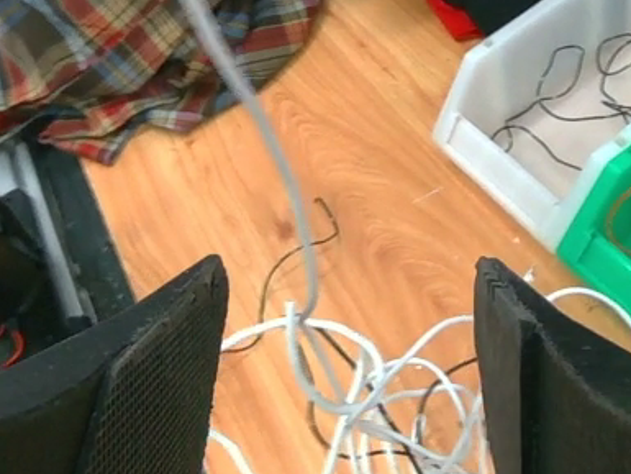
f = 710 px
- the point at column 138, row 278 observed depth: 52.8 centimetres
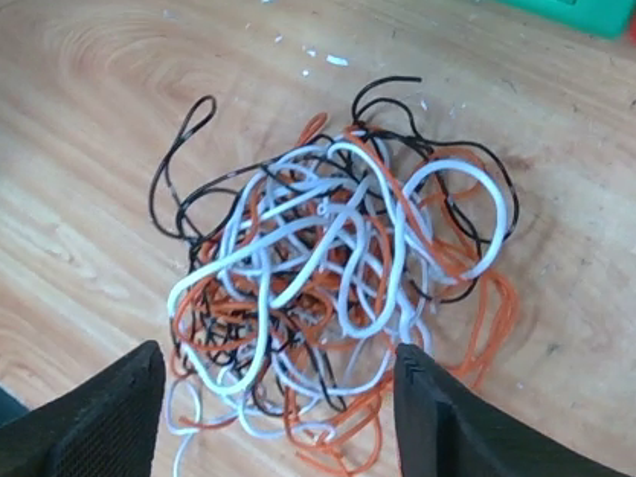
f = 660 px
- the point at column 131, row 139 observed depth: 28.8 centimetres
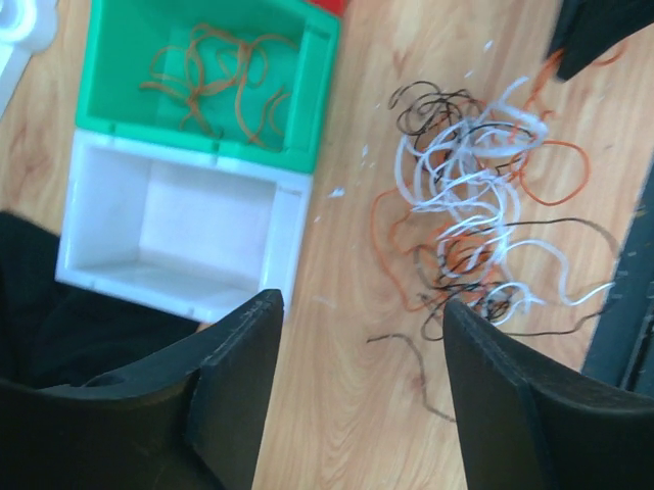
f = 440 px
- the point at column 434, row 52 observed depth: 34.6 centimetres
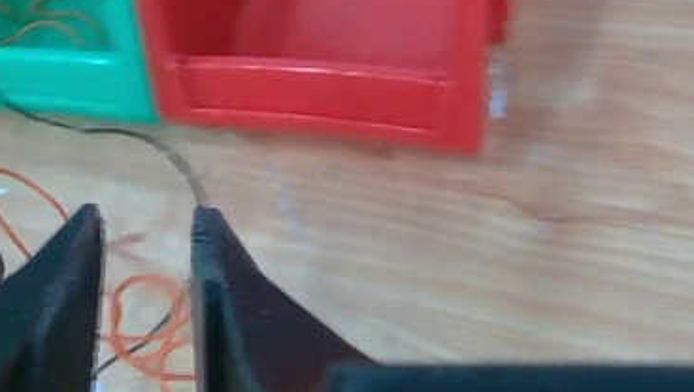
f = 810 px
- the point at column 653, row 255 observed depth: 28.1 centimetres
